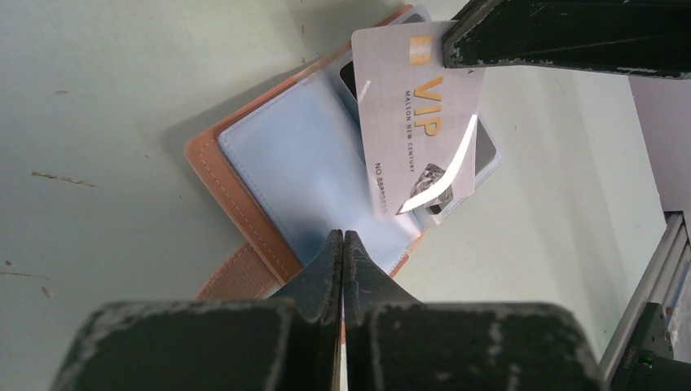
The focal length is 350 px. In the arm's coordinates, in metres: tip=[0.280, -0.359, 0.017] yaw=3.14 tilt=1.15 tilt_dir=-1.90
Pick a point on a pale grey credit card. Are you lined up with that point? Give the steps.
Pale grey credit card: at (418, 98)
Spot straight below the gripper: (330, 239)
Gap right in the image ≈ 0.017 m
Gap up in the image ≈ 0.057 m
Image right, in the arm's axes = (cos(yaw), sin(yaw)) = (cos(3.14), sin(3.14)) = (-1.000, 0.002)
Image up, in the arm's axes = (-sin(yaw), cos(yaw)) = (-0.002, -1.000)
Move = gap right × image right + gap up × image up = 0.017 × (-1.000, 0.002) + 0.057 × (-0.002, -1.000) = (-0.017, -0.057) m
New position = tip + move = (0.280, -0.359) + (-0.017, -0.057) = (0.263, -0.416) m
Length of the move = √((-0.017)² + (-0.057)²) = 0.059 m
Lined up (within 0.02 m)? 0.059 ≥ 0.02, so no
